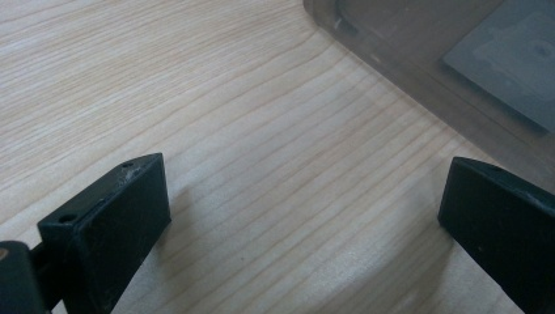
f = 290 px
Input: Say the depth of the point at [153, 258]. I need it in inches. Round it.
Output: 4 in
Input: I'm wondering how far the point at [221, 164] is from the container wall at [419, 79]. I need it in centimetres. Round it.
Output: 9 cm
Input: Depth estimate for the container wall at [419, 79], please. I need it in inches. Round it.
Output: 5 in
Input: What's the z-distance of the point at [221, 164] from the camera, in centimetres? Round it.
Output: 10 cm
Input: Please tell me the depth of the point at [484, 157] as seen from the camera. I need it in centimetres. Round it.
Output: 11 cm
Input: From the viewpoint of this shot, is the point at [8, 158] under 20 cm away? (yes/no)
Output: yes
